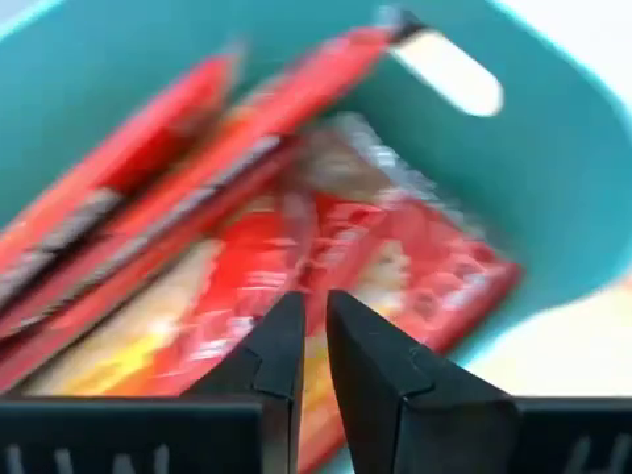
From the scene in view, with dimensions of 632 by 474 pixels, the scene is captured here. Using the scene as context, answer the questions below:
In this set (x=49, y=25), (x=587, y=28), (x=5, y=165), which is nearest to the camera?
(x=49, y=25)

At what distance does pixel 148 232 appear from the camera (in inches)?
5.24

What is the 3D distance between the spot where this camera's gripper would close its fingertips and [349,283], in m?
0.043

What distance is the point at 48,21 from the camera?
0.141 metres

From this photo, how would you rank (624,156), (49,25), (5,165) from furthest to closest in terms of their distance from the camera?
(5,165), (49,25), (624,156)

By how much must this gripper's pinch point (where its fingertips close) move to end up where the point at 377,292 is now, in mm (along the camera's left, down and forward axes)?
(-21, -1, 40)

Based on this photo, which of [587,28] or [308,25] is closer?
[308,25]

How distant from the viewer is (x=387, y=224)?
159 millimetres

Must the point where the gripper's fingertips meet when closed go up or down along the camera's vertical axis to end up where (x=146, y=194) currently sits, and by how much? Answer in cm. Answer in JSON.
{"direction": "up", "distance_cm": 3.4}

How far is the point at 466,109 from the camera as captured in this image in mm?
161

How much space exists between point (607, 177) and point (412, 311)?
0.068 metres

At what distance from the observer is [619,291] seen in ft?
0.748

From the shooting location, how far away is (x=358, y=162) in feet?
0.560

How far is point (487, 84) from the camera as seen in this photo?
10.68 inches

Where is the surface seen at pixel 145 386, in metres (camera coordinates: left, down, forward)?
(0.057, 0.050, 0.137)

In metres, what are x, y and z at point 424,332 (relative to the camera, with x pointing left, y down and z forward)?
(-0.036, 0.032, 0.145)

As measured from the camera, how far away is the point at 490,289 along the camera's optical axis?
15.0 cm

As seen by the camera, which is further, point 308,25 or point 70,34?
point 308,25

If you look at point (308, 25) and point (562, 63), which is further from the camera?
point (308, 25)

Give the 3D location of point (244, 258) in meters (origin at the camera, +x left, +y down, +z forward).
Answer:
(0.026, 0.008, 0.151)

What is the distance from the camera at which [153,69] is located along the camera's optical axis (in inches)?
7.09

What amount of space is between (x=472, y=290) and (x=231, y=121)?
10.0cm

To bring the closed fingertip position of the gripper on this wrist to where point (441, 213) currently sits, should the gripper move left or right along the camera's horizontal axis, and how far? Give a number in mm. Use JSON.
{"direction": "right", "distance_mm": 46}

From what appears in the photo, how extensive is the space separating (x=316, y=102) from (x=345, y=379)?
9.5cm

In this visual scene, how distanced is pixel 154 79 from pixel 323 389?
0.484 feet

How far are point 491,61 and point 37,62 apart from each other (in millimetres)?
159

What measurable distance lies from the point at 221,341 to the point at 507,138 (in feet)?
0.390
